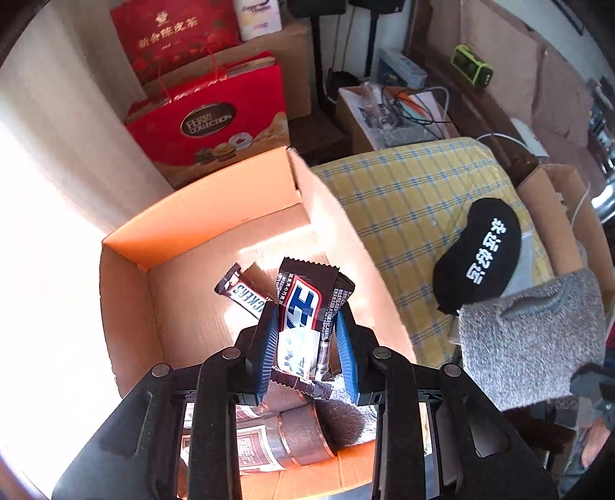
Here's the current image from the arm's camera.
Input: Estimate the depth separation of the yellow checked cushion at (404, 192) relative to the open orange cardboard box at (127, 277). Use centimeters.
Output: 7.1
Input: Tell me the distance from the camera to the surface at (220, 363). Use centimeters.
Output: 7.2
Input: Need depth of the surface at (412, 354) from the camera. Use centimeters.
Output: 14.4
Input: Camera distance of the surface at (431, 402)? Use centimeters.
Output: 5.8
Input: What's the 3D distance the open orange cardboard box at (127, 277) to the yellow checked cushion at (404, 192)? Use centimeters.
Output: 37.2
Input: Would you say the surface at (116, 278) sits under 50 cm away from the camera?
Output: Yes
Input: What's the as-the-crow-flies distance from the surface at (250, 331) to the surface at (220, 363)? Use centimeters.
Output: 2.5
